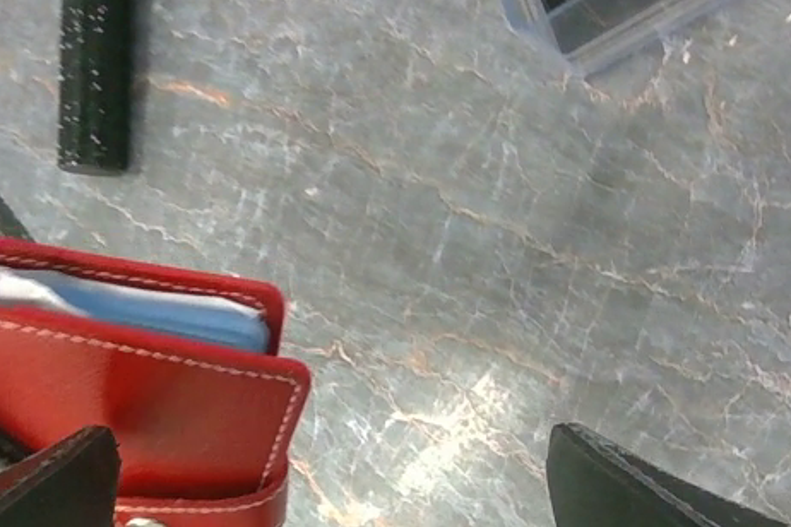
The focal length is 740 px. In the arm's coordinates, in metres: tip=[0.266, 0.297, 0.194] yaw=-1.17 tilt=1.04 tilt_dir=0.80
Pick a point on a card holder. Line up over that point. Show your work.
Card holder: at (148, 361)
Spot straight below the gripper: (587, 409)
Offset right in the image: about -0.022 m
Offset up in the image: about 0.016 m
Image right, in the arm's axes = (cos(yaw), sin(yaw)) = (cos(-1.17), sin(-1.17)) = (0.390, -0.921)
Image up, in the arm's axes = (-sin(yaw), cos(yaw)) = (0.921, 0.390)
Move = offset right * image right + offset up * image up = -0.022 * (0.390, -0.921) + 0.016 * (0.921, 0.390) = (0.006, 0.027) m
Goal = tip + move = (0.266, 0.297) + (0.006, 0.027) = (0.272, 0.324) m
Length of the move = sqrt(0.006^2 + 0.027^2) = 0.028 m
Lined up to begin with (within 0.02 m)? 0.028 >= 0.02, so no
